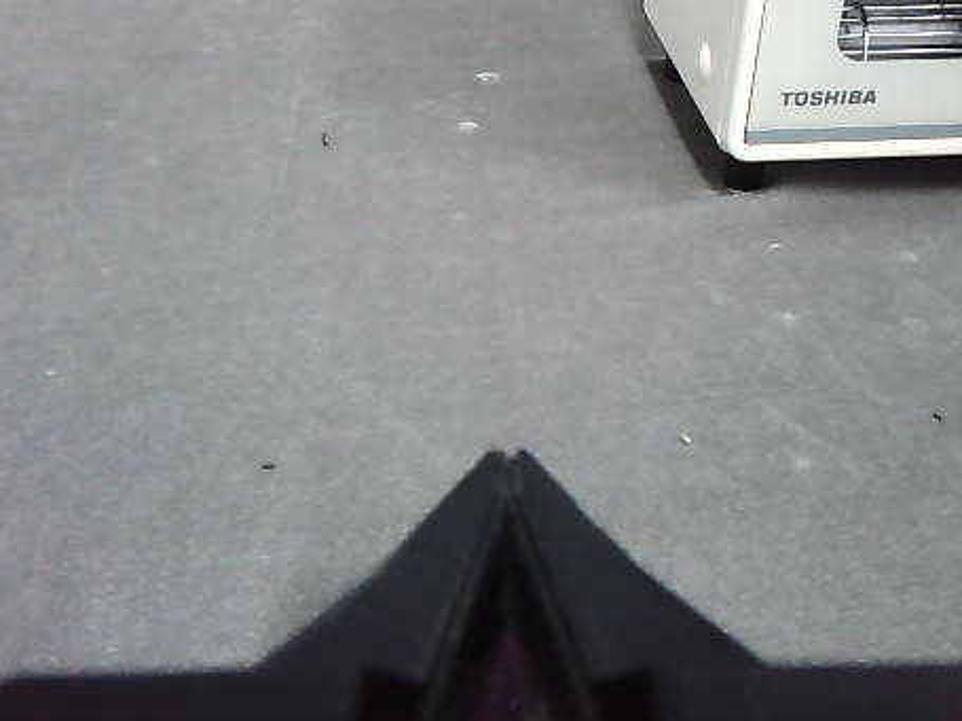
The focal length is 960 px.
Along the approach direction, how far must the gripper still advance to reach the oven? Approximately 0.304 m.
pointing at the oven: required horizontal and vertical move Right: 0.150 m / up: 0.033 m.
